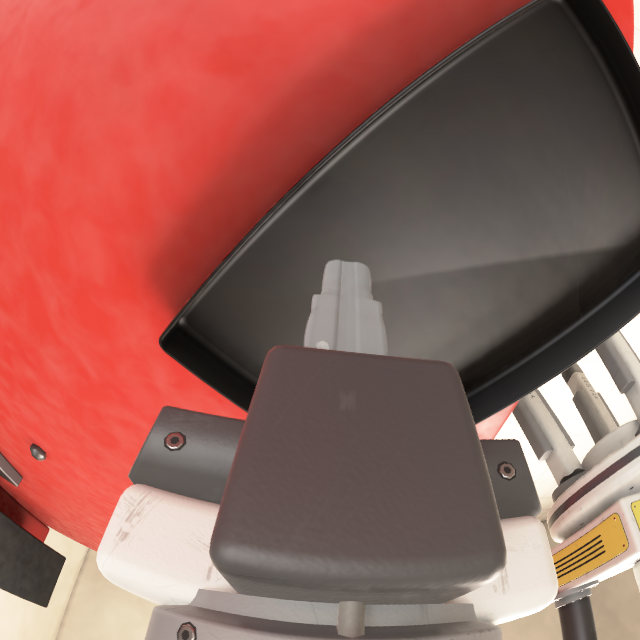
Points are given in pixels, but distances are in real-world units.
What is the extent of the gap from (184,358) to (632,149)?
359 mm

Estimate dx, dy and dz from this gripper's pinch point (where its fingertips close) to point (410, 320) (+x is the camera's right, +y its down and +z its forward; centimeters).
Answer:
(5.0, 2.3, 5.8)

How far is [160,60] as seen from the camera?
0.140m

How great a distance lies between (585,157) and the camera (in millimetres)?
145

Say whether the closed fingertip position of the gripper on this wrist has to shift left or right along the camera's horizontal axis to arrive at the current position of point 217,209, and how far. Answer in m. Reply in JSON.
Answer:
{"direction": "left", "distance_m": 0.078}

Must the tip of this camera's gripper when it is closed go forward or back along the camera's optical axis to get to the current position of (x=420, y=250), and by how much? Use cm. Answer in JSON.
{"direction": "forward", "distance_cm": 2.9}

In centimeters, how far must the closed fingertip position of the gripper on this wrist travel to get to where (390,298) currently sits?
6.1

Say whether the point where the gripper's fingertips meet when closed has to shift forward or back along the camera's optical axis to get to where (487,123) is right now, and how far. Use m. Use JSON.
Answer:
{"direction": "back", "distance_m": 0.019}

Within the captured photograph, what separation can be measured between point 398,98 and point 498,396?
0.224m

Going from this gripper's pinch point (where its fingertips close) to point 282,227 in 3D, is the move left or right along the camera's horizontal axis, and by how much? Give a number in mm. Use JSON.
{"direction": "left", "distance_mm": 36}

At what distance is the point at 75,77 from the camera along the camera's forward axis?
5.49 inches

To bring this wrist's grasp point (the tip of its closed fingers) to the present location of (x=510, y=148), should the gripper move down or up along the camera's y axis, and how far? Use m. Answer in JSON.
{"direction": "up", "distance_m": 0.078}

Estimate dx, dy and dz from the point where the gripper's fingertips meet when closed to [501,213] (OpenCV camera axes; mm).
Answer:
(99, -44, 9)

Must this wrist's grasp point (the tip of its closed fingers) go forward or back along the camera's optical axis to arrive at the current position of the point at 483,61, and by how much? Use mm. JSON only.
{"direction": "back", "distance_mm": 40}

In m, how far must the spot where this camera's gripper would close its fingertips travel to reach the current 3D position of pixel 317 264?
0.045

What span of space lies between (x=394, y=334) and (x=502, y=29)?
0.215 m

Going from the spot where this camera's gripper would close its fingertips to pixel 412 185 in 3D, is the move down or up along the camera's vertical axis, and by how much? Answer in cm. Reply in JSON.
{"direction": "up", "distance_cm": 5.5}

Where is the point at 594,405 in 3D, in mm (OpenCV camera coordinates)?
(626, 195, 553)

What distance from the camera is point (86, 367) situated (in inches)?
11.56

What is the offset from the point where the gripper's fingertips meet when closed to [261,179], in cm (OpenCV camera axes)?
(-4.8, -6.1, 1.6)
